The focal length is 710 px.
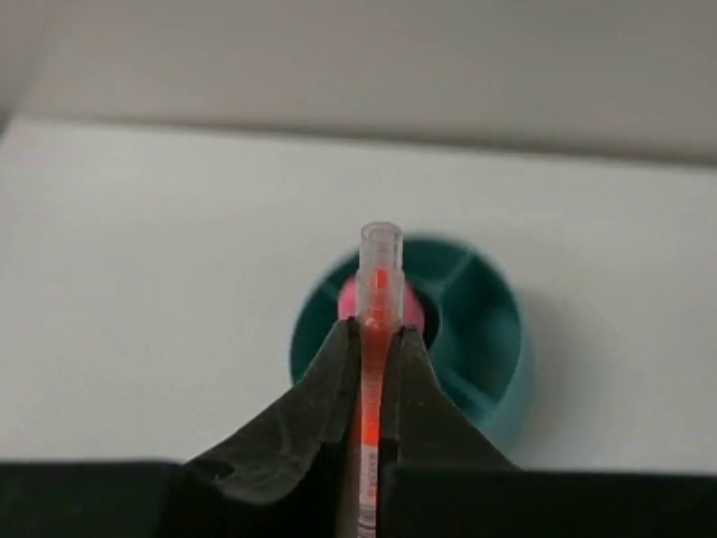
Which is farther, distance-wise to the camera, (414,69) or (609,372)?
(414,69)

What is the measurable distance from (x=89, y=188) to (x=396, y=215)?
0.34 meters

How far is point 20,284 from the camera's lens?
70.8 cm

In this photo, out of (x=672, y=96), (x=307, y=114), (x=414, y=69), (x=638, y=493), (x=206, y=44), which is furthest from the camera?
(x=307, y=114)

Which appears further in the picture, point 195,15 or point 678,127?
point 195,15

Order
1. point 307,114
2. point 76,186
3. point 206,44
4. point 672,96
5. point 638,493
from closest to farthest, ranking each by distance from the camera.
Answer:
point 638,493, point 672,96, point 206,44, point 307,114, point 76,186

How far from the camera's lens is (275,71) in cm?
58.0

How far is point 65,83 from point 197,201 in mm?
184

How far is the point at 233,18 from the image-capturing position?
0.54m

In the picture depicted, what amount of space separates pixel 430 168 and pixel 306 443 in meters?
0.54

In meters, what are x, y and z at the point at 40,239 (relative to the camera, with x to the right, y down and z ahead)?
(-0.318, -0.030, 0.730)

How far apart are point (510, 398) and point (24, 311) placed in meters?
0.50

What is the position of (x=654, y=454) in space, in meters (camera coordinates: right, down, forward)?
(0.191, 0.120, 0.447)

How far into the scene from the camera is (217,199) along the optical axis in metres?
0.68

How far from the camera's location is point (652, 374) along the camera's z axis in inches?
18.55

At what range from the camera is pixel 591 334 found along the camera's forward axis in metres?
0.50

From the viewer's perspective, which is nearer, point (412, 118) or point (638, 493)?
point (638, 493)

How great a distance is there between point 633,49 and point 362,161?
0.27 meters

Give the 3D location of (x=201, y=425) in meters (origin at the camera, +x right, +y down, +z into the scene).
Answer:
(-0.122, 0.122, 0.567)

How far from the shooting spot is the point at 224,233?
0.66m

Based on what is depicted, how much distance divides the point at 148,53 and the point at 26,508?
2.088ft

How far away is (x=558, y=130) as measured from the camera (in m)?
0.54

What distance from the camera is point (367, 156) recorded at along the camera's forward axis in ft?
2.11
